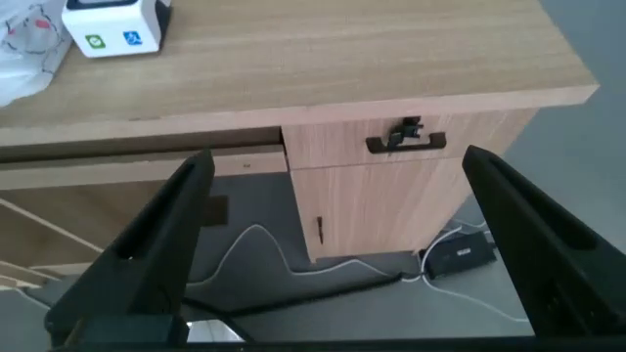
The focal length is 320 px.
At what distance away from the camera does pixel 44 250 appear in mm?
795

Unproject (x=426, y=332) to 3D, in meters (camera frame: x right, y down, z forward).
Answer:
(0.314, 0.437, 0.872)

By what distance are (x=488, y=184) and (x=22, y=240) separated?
107.4cm

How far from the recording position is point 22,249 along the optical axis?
2.608 feet

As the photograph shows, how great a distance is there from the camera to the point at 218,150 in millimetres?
404

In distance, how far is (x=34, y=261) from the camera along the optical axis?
787 millimetres

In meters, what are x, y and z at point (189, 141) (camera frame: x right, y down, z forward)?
(-0.156, -0.042, 0.401)

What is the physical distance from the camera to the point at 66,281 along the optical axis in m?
0.870

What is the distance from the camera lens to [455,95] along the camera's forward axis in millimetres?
336

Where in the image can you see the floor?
(292, 264)

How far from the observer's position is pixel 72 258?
31.22 inches

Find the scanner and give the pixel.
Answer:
(111,23)

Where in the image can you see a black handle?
(409,147)

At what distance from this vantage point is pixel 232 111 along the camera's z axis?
0.327 meters
